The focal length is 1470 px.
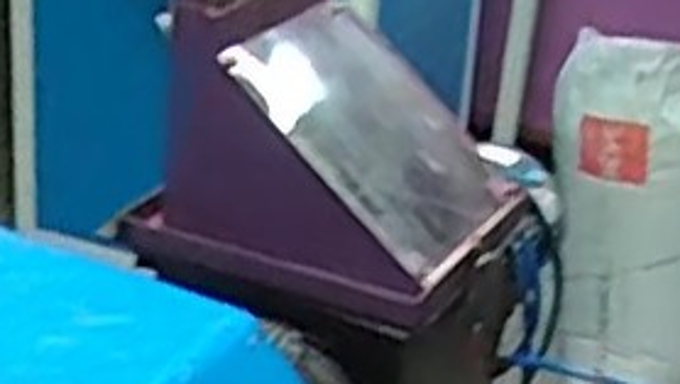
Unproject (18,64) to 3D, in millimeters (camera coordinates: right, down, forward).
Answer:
(-594, -237, 2795)

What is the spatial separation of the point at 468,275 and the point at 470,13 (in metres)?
1.764

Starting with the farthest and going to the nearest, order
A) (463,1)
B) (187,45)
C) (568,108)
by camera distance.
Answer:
1. (463,1)
2. (568,108)
3. (187,45)

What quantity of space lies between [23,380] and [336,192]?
1.456ft

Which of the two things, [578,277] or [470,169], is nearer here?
[470,169]

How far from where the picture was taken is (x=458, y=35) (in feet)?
9.457

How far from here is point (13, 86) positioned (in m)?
2.803

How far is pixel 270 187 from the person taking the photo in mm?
1143

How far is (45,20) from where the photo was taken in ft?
9.017

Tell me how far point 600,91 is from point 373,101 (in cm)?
120.5

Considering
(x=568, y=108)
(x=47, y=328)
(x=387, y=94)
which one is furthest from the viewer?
(x=568, y=108)

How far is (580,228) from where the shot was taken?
2.562m

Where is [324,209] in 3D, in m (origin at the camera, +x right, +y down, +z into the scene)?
(-0.012, 0.013, 1.133)

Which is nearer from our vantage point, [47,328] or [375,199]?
[47,328]

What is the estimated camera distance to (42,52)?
2782mm

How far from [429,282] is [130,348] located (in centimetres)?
42.3

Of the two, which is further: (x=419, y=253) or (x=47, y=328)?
(x=419, y=253)

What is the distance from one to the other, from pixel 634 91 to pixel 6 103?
119.2 cm

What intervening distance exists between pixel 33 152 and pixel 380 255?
1851 millimetres

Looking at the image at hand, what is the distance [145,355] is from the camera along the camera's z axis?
2.492ft

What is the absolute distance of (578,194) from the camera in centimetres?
245.9

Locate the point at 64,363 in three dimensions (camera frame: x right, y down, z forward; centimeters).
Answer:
(-13.6, 8.5, 75.1)

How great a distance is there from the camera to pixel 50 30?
2761 millimetres
